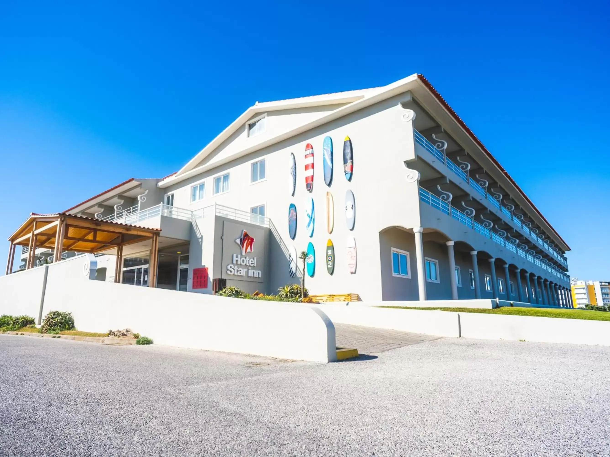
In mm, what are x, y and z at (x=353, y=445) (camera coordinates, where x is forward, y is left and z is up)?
(3345, -406, -1811)

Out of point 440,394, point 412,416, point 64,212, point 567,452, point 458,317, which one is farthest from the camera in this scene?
point 64,212

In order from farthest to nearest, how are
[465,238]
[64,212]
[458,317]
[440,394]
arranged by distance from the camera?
[465,238], [64,212], [458,317], [440,394]

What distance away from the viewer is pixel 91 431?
3428mm

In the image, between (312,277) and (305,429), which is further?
(312,277)

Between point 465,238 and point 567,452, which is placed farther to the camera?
point 465,238

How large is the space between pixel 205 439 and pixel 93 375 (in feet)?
11.0

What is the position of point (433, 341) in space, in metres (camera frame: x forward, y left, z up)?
(10.73, -3.44, -3.03)

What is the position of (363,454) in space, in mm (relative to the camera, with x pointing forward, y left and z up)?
(3158, -463, -1781)

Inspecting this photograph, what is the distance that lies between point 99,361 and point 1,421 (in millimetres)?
3949

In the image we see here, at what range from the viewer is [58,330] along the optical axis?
46.6 ft

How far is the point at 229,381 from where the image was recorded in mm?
5858

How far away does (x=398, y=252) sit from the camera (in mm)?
19983

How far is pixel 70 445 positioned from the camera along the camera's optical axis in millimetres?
3110

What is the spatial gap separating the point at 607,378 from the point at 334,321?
9431 mm

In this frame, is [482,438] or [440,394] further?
[440,394]

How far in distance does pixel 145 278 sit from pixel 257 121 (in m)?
12.0

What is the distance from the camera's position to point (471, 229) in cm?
2333

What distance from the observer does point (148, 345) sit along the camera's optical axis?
1070 cm

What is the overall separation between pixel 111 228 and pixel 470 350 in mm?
16036

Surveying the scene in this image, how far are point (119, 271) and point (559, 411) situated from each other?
821 inches

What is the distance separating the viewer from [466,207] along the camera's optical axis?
2531 centimetres

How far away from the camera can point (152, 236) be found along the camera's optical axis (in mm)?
19725
